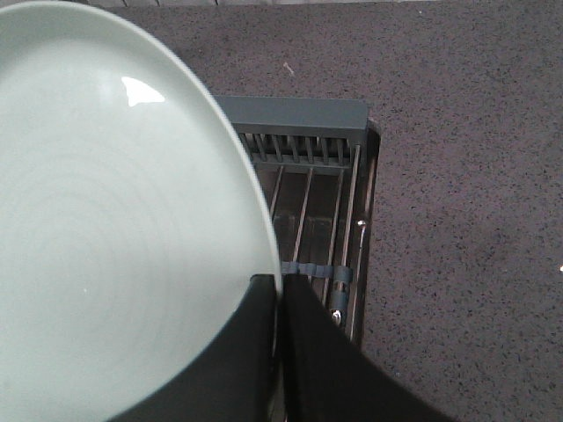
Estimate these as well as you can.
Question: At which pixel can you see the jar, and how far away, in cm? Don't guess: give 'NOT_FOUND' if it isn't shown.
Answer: NOT_FOUND

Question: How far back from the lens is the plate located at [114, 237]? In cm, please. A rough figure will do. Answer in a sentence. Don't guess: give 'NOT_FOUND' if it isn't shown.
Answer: The estimated depth of the plate located at [114, 237] from the camera is 16 centimetres.

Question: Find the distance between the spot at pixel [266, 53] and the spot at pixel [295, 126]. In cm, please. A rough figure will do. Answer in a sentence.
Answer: Going straight from the spot at pixel [266, 53] to the spot at pixel [295, 126] covers 12 centimetres.

